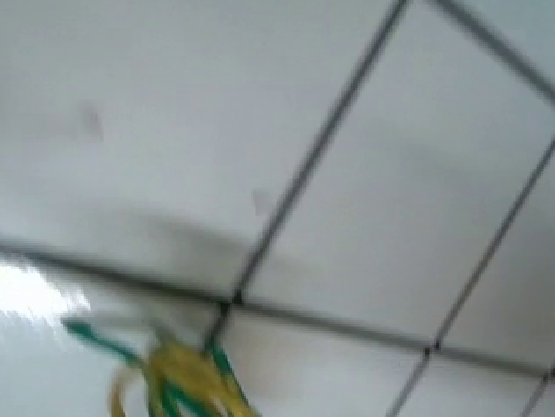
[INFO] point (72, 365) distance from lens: 17.4cm
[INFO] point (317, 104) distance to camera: 17.7cm
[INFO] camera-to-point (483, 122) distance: 21.7cm
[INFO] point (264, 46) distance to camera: 16.1cm
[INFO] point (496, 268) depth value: 26.0cm
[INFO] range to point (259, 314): 20.1cm
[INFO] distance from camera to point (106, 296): 17.0cm
